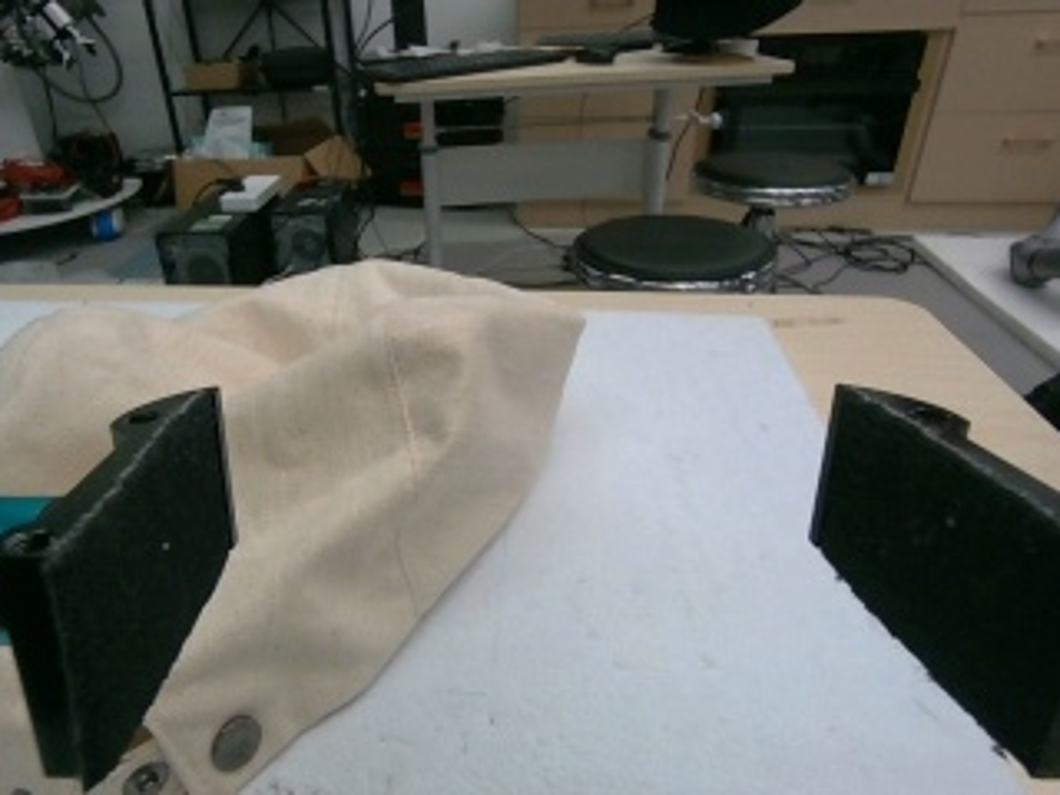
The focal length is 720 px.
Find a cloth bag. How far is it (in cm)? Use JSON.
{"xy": [385, 366], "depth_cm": 19.7}
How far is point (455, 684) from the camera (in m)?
0.19
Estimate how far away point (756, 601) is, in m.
0.21
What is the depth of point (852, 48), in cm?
225.6
